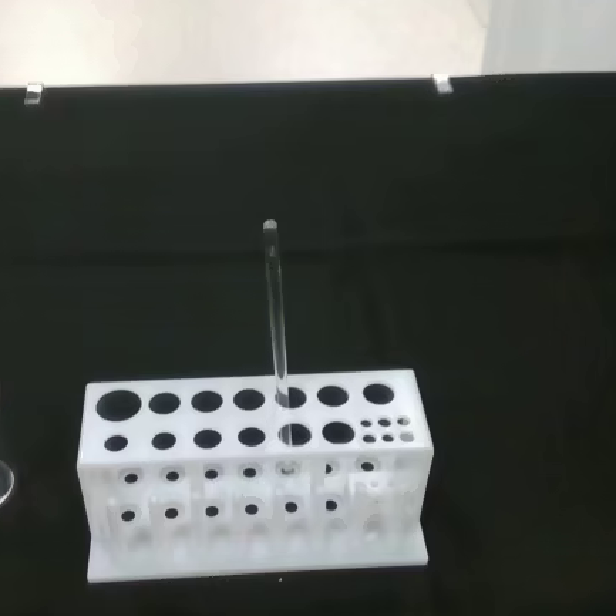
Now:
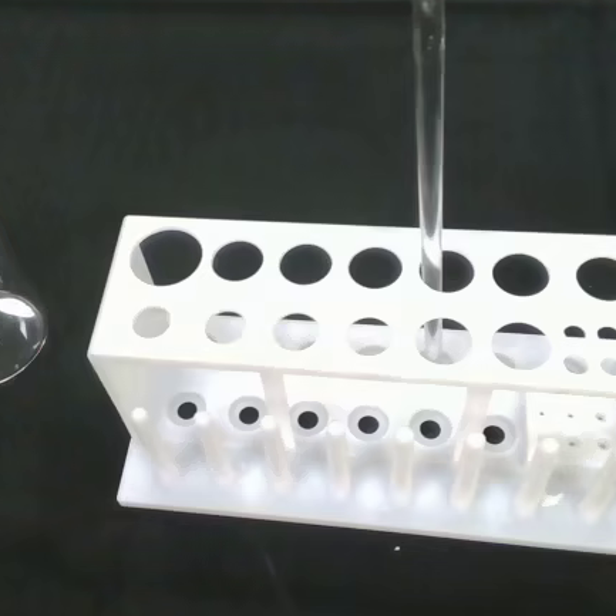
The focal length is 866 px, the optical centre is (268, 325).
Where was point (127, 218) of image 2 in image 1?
[89, 385]
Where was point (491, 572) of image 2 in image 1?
[340, 587]
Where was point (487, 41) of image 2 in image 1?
[294, 271]
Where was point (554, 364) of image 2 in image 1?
[357, 440]
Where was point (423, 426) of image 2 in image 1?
[286, 506]
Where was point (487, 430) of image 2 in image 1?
[326, 503]
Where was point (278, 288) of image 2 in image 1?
[192, 415]
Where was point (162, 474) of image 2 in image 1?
[118, 557]
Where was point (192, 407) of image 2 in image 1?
[132, 514]
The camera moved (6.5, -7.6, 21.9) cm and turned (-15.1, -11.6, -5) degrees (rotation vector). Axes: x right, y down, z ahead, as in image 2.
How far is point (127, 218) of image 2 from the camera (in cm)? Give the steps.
In image 1: (89, 385)
Lens distortion: small
Without the rotation = (89, 385) rotated by (15.1, 11.6, 5) degrees = (272, 147)
Shift in x = 272 - 127 = 145 px
Pixels from centre = 272 - 268 = 4 px
Depth = (focal length · move right - pixels from centre · move ahead) / shift = (866 · 6.5 - 4 · 21.9) / 145 = (5629 - 87.6) / 145 = 5541.4 / 145 = 38.2 cm
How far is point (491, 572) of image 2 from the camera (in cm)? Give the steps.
In image 1: (340, 587)
Lens distortion: small
Without the rotation = (340, 587) rotated by (15.1, 11.6, 5) degrees = (502, 368)
Shift in y = 368 - 572 = -204 px
Pixels from centre = 368 - 325 = 43 px
Depth = (focal length · move down - pixels from centre · move ahead) / shift = (866 · (-7.6) - 43 · 21.9) / (-204) = (-6581.6 - 941.7) / (-204) = -7523.3 / (-204) = 36.9 cm
